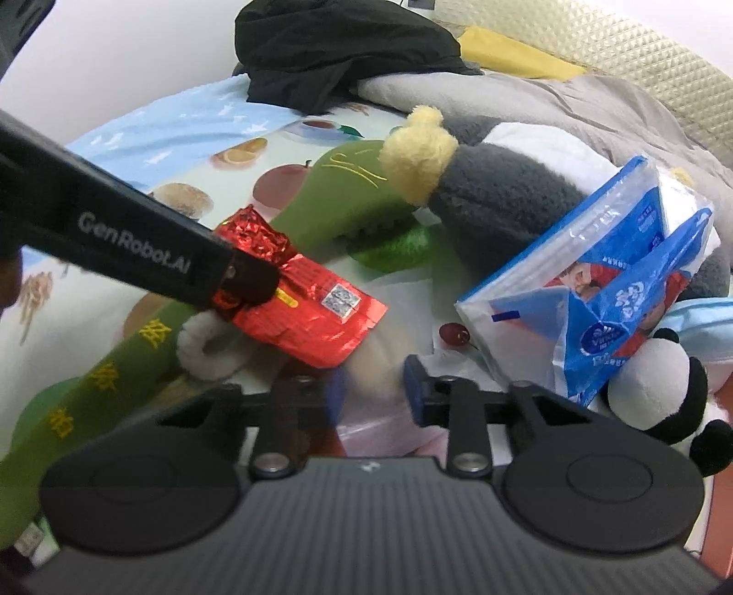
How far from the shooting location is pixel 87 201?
0.050 m

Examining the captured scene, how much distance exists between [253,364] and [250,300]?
46 millimetres

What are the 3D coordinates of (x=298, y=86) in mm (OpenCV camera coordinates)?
(-118, -312, 464)

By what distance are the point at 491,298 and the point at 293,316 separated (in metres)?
0.093

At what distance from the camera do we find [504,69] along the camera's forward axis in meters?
1.160

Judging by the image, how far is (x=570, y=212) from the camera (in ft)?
0.484

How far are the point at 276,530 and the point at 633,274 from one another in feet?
0.499

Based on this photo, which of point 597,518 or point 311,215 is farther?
point 311,215

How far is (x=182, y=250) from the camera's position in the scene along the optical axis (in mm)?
76

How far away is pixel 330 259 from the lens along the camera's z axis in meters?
0.244

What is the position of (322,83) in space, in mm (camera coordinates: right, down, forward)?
(-76, -306, 452)

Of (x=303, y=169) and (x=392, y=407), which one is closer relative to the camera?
(x=392, y=407)

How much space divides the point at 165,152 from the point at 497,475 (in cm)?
48.2

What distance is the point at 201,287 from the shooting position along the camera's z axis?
0.086 meters

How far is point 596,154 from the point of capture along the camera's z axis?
0.187 m

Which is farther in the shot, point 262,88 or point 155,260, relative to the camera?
point 262,88

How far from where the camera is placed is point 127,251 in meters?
0.063

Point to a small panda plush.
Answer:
[660,389]
